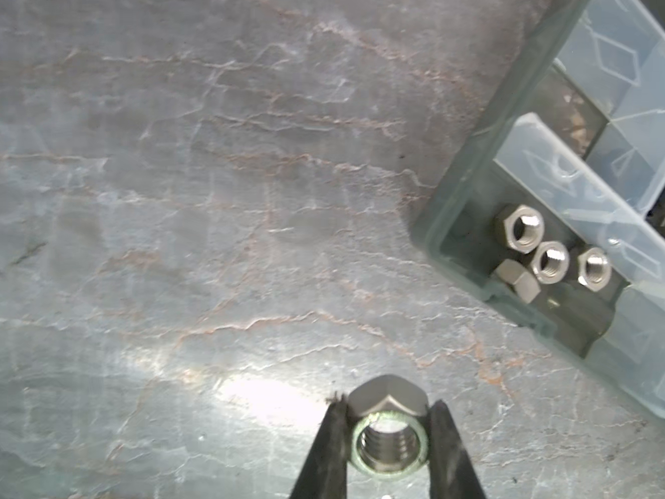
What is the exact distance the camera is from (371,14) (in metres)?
0.164

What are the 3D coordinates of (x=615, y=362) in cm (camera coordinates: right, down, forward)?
(16.7, 6.3, 17.8)

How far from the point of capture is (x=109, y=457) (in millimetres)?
191

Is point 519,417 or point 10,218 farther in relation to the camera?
point 519,417

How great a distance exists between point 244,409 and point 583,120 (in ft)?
0.803

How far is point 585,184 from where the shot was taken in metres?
0.129

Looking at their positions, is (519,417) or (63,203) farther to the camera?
(519,417)

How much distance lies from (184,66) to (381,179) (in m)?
0.105

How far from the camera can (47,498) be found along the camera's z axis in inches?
7.54

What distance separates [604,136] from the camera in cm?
17.1

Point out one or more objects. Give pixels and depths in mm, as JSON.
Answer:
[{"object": "silver hex nut", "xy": [385, 398], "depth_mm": 93}]

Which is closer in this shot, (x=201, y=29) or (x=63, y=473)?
(x=201, y=29)

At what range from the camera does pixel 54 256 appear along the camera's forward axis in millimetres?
175

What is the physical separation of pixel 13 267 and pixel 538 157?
23.8cm

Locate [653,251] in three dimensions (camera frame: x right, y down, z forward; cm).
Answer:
(15.6, 0.1, 14.0)

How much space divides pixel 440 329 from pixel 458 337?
1.3cm

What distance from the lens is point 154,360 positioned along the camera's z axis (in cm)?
18.5

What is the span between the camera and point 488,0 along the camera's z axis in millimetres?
165
